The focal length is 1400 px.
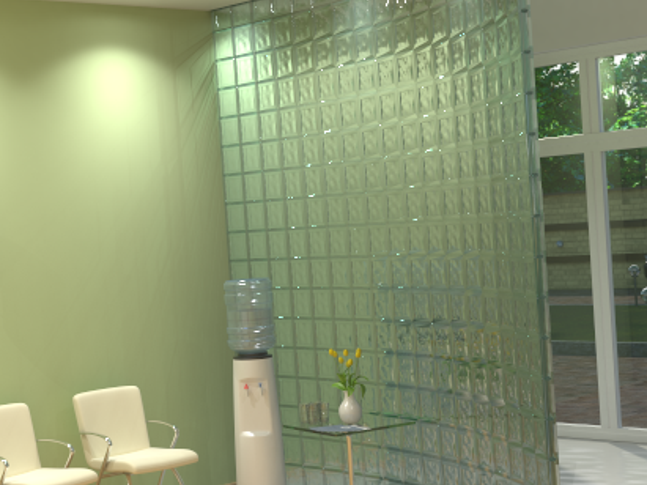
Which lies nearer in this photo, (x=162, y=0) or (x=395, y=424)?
(x=395, y=424)

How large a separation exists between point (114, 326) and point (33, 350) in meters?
0.66

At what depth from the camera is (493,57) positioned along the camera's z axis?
7.41 meters

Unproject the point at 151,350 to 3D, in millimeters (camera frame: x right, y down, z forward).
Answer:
(-1141, 719, 9230)

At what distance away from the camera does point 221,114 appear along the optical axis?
9.74 m

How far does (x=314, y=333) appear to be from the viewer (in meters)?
9.24

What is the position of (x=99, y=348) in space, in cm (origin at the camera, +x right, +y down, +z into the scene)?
(-144, 69, 891)

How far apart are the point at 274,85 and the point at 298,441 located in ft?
7.85

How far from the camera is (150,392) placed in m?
9.21

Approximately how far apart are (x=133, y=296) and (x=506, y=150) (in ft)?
9.65

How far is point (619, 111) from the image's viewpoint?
10737mm

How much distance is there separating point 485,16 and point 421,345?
6.67 ft

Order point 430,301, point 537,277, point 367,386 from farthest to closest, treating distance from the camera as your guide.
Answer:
point 367,386 → point 430,301 → point 537,277

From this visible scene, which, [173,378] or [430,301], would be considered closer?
[430,301]

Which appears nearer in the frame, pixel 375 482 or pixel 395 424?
pixel 395 424

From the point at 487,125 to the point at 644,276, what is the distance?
11.7 ft

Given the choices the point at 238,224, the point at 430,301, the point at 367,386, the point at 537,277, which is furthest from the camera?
the point at 238,224

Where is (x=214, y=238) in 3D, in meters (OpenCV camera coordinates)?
(-0.76, -0.03, 9.70)

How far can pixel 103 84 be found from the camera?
9009mm

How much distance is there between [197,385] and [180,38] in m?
2.37

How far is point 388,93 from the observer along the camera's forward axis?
8507mm

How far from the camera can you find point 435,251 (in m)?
8.21

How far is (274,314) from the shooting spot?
9.50m
